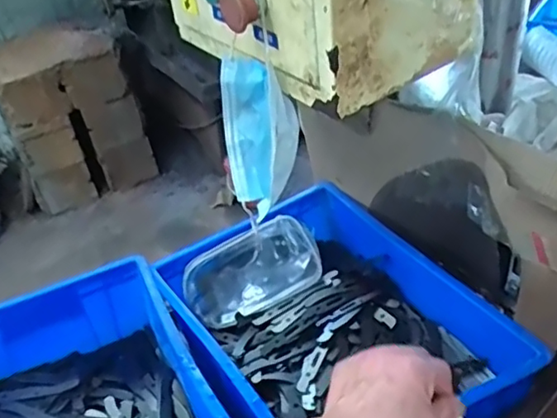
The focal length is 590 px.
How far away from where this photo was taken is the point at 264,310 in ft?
2.633

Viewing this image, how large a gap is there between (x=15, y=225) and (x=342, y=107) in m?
1.859

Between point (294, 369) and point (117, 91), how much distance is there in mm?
1558

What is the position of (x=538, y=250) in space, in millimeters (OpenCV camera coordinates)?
(256, 41, 579)

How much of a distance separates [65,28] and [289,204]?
1552mm

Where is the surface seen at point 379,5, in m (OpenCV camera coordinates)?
(0.085, -0.171, 0.494)

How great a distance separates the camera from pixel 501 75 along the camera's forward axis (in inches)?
27.41

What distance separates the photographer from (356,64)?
51.0cm

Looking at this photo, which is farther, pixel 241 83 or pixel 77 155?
pixel 77 155

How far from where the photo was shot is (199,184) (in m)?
2.245

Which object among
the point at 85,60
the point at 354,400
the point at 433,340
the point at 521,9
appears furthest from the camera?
the point at 85,60

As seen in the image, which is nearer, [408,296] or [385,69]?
[385,69]

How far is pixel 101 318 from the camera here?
2.756ft

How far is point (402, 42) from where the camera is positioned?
0.533m

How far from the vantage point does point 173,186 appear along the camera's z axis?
2.225 meters

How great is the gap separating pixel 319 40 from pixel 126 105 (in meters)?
1.696

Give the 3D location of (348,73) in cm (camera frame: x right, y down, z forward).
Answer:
(6.0, -11.7, 50.8)

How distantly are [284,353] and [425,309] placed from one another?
0.618 feet

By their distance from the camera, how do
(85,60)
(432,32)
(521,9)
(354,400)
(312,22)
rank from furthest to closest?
(85,60) → (521,9) → (432,32) → (312,22) → (354,400)

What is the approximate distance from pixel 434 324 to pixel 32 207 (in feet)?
5.762

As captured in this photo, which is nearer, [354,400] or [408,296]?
[354,400]

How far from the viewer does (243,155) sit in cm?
64.7

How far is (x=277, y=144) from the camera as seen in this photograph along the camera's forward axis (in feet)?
1.912
